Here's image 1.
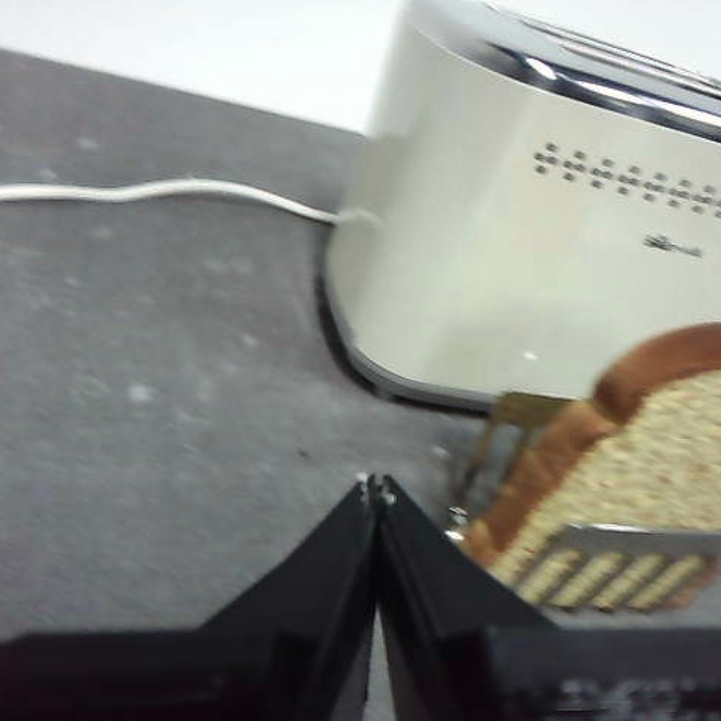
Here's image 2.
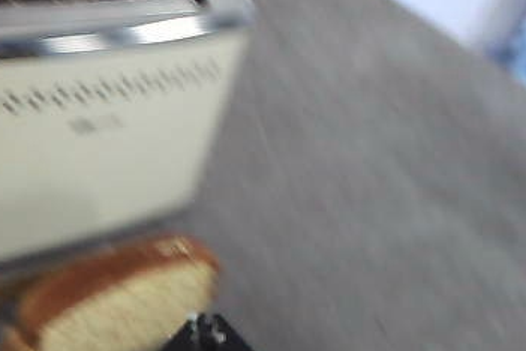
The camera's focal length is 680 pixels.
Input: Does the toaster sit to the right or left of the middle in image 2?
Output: left
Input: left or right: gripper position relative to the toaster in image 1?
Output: left
